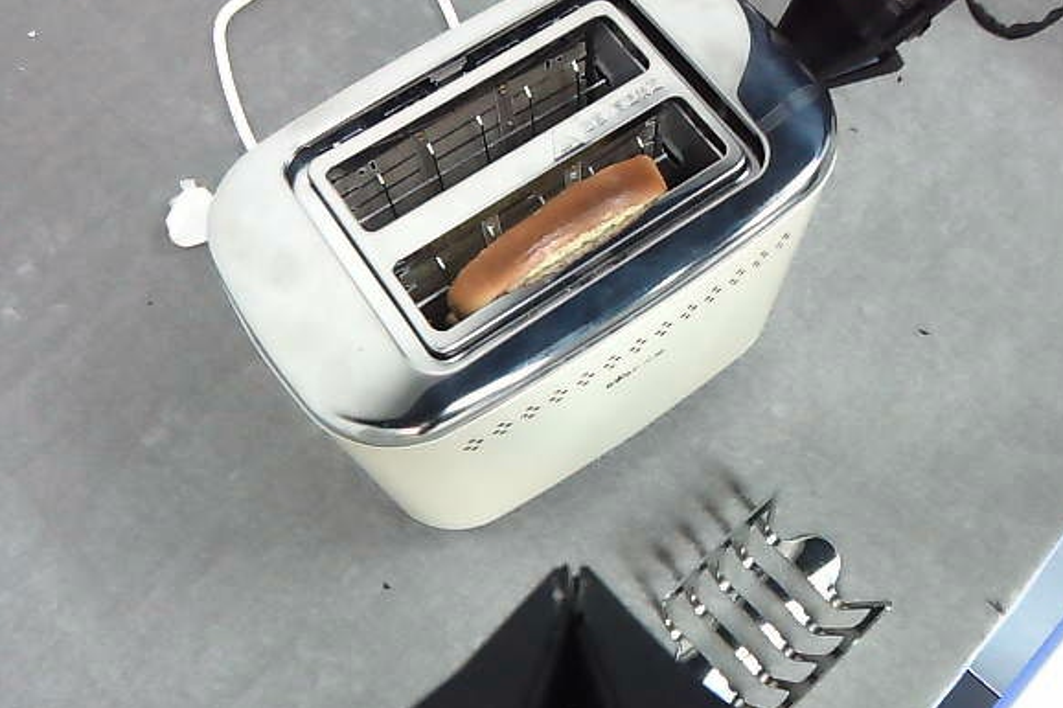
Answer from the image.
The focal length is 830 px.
<question>Which half, top or bottom, does the toaster occupy after the frame is given a three-quarter turn anticlockwise?</question>
<answer>Top.</answer>
<question>Is it true that the toaster is anywhere but the right half of the image?</question>
<answer>Yes.</answer>
